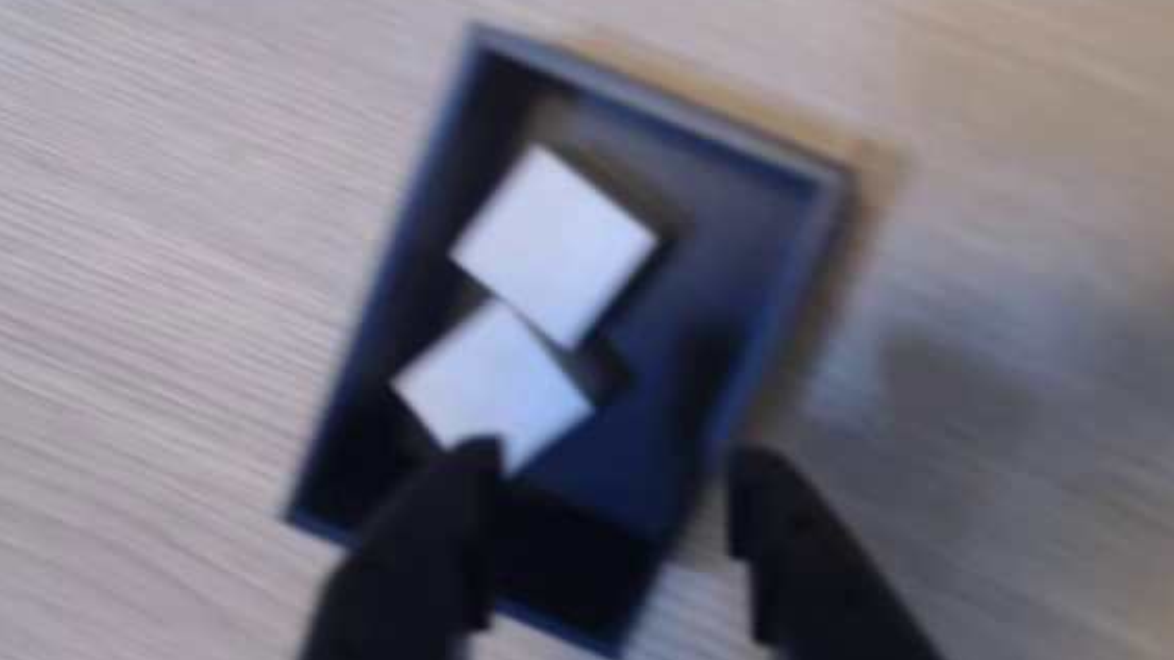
**Question:** Work out how far the white block at (548, 244) is from the camera's viewpoint. In centimetres, please. Round it. Tell me briefly.
**Answer:** Looks like 15 cm.

**Question:** Could a parallel gripper set to 6 cm close around the white block at (548, 244)? True or false?
**Answer:** True

